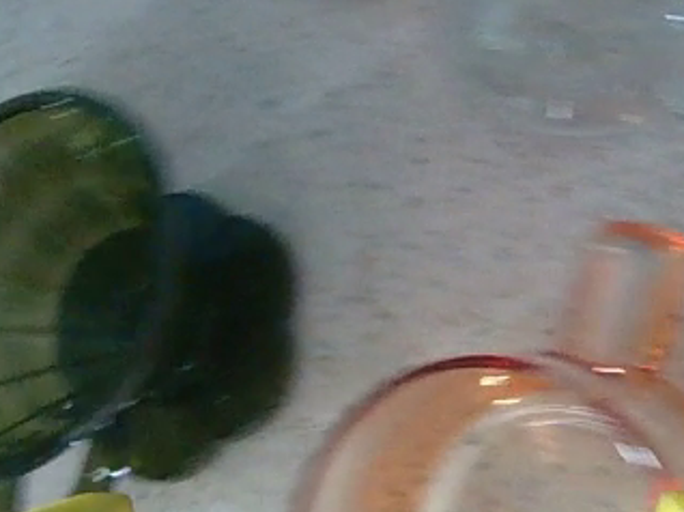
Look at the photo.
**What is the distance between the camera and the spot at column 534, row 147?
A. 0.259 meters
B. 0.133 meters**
A

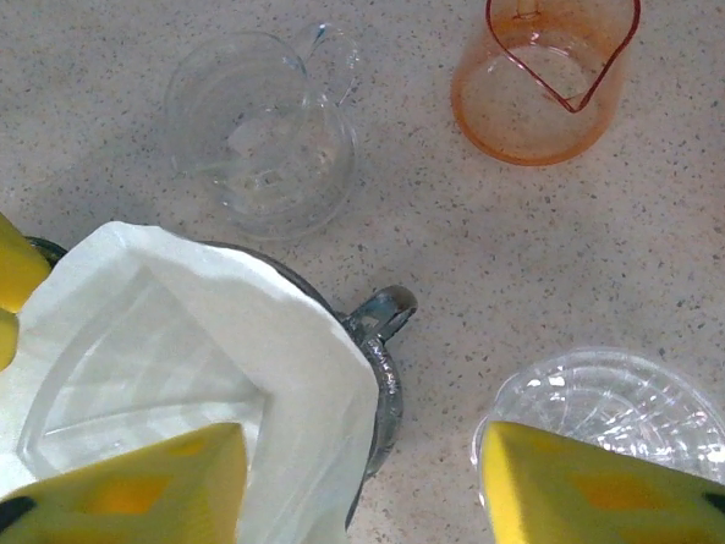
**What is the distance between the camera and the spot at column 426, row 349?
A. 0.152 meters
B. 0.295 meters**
B

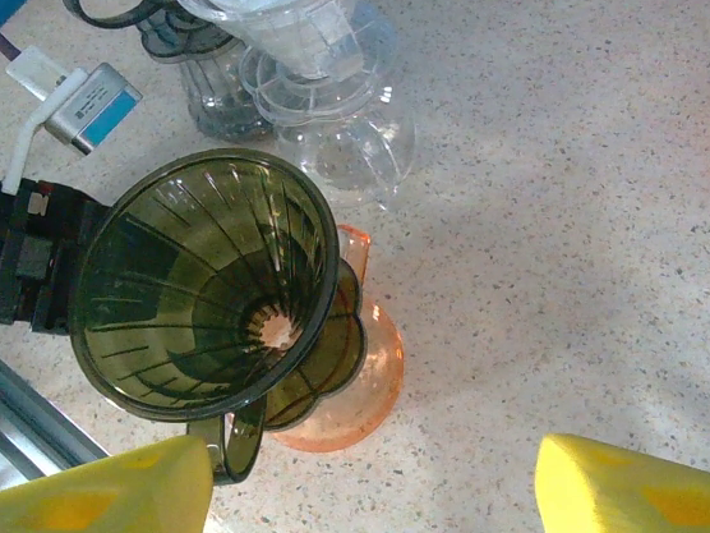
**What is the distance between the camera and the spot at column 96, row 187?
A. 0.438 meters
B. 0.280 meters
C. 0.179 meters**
A

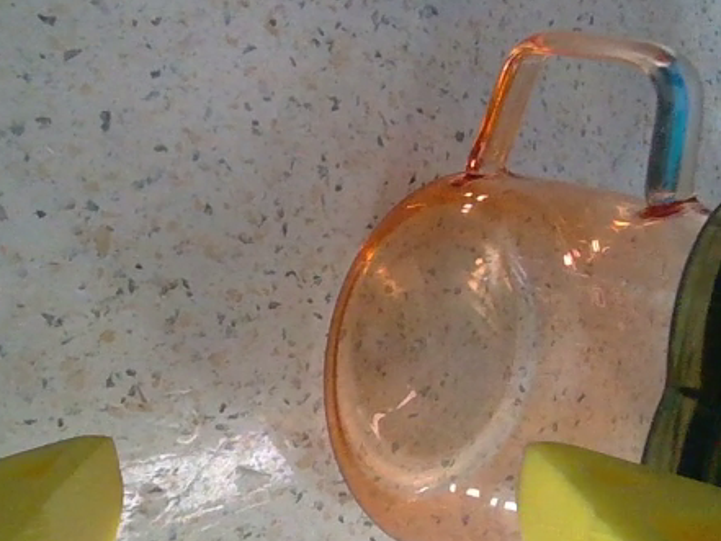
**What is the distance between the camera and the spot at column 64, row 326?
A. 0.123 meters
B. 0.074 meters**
A

